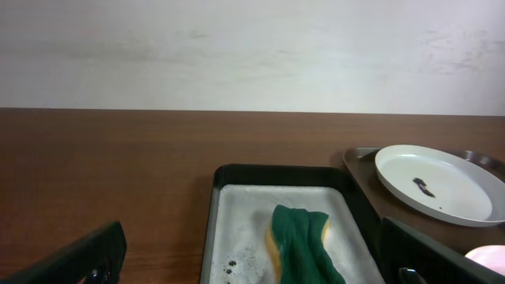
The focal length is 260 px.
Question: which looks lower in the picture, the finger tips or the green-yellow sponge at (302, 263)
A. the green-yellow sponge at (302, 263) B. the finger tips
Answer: A. the green-yellow sponge at (302, 263)

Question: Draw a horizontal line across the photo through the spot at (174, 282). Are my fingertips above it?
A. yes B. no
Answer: A. yes

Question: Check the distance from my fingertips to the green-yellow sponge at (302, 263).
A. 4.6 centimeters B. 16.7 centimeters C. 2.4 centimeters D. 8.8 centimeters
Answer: B. 16.7 centimeters

